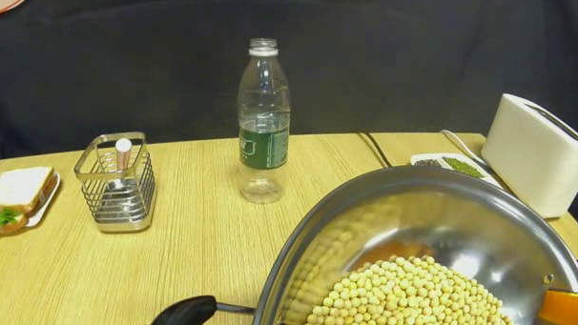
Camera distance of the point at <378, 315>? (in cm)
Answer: Approximately 17.1 cm.
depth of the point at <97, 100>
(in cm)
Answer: Looks like 50.3 cm.
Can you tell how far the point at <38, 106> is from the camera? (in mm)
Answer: About 456 mm.
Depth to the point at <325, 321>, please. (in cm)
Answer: Somewhere near 16.5 cm.
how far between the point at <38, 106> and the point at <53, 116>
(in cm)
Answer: About 4.4 cm, straight-line.
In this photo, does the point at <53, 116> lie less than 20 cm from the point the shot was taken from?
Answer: no
